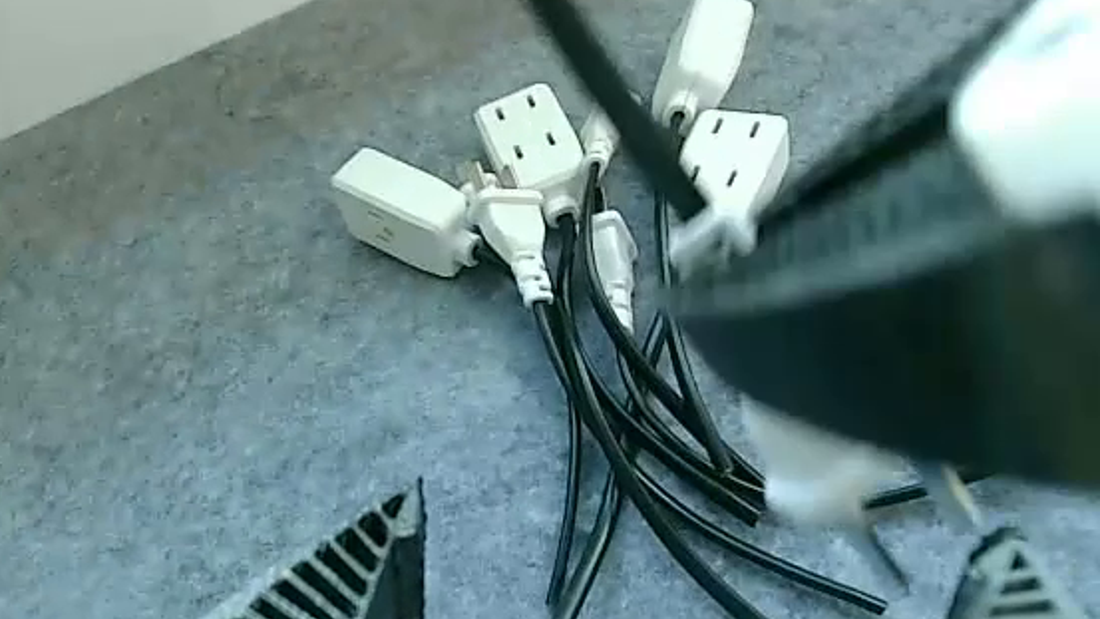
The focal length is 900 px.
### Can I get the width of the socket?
approximately 3.1 cm

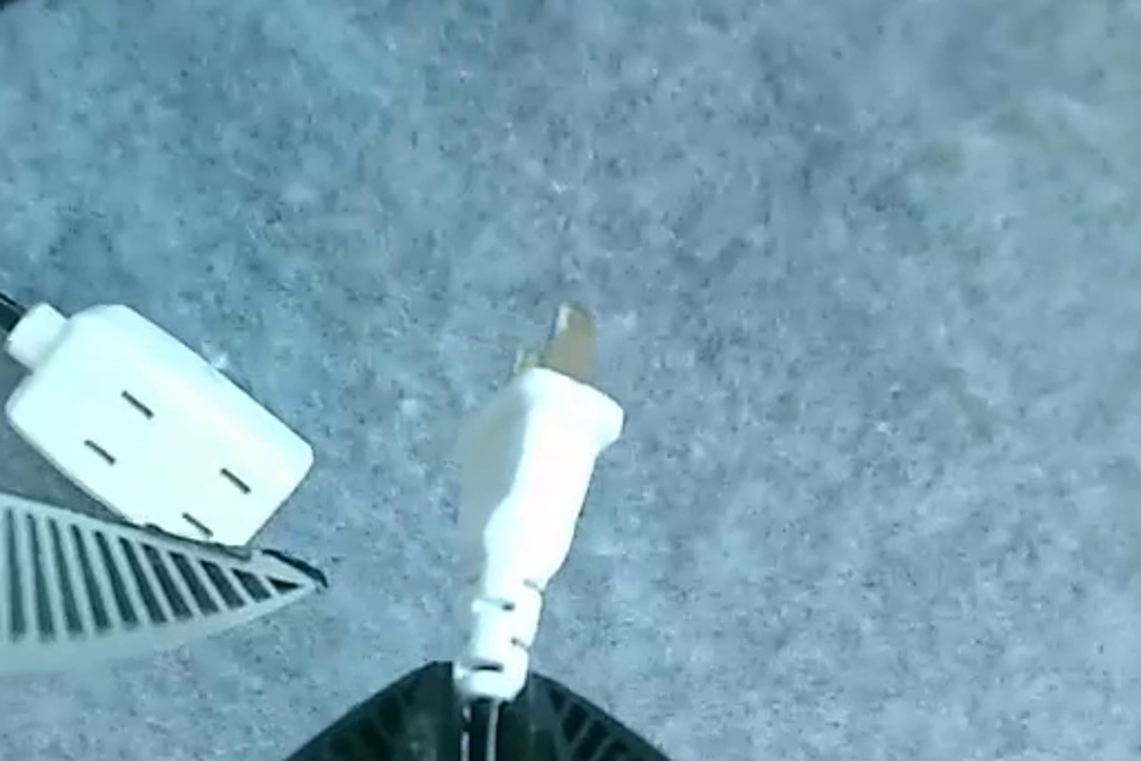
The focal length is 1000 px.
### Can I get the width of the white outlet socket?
approximately 3.3 cm

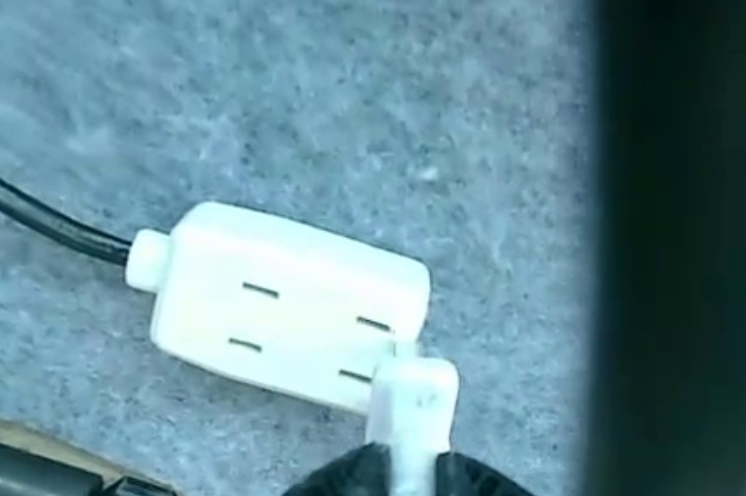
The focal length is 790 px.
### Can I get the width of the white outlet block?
approximately 3.3 cm

